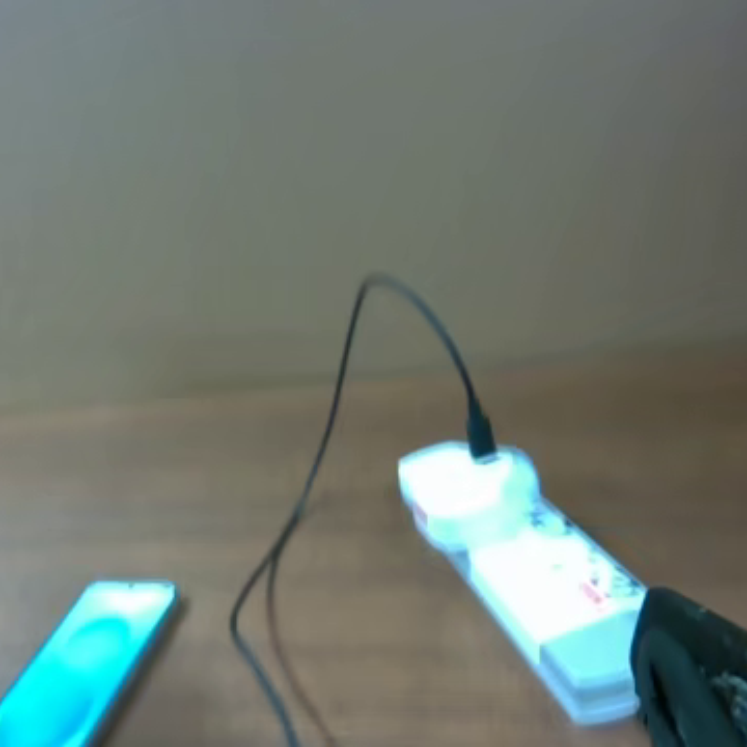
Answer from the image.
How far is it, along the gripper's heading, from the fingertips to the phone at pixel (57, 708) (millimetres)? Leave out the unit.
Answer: 171
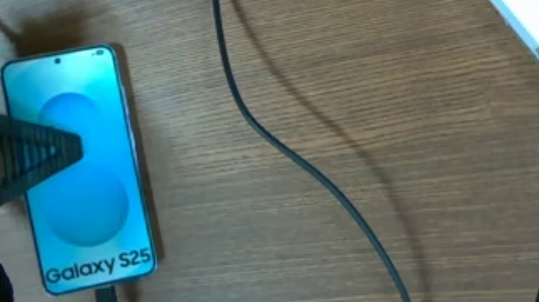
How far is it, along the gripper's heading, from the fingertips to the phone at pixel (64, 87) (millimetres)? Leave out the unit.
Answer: 240
